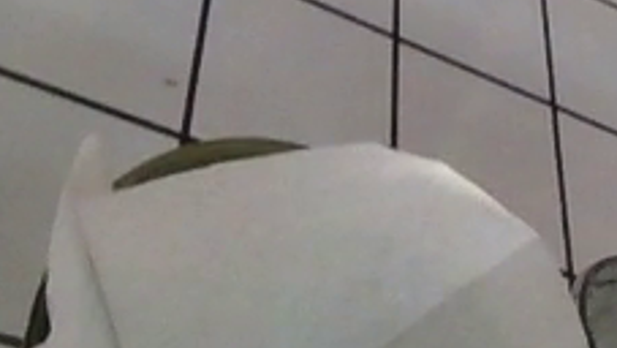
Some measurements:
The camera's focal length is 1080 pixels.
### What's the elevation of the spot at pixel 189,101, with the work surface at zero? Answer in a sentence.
It's 0.000 meters up.

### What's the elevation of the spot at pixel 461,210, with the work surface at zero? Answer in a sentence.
It's 0.195 meters up.

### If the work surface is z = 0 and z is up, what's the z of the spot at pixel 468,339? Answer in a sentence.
It's 0.179 meters up.

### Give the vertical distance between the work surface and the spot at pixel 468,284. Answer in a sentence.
Its height is 0.185 meters.

